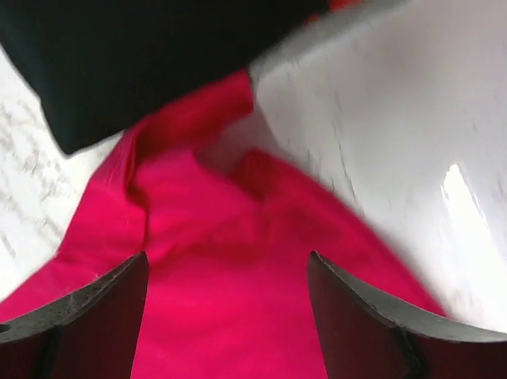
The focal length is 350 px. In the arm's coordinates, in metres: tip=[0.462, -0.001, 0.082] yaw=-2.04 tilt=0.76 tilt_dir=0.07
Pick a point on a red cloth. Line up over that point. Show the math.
Red cloth: at (230, 360)
Going straight down, the gripper lands at: (277, 227)
Error right in the image ~ -0.034 m
Error up in the image ~ -0.103 m
Image right, in the arm's axes = (cos(yaw), sin(yaw)) = (cos(-2.04), sin(-2.04)) = (-0.452, -0.892)
Image up, in the arm's axes = (-sin(yaw), cos(yaw)) = (0.892, -0.452)
Move = error right * image right + error up * image up = -0.034 * (-0.452, -0.892) + (-0.103) * (0.892, -0.452) = (-0.077, 0.077) m
Target = tip + move = (0.462, -0.001) + (-0.077, 0.077) = (0.385, 0.076) m
Length of the move = sqrt((-0.077)**2 + 0.077**2) = 0.109 m
Already lined up (within 0.02 m)? 0.109 >= 0.02, so no
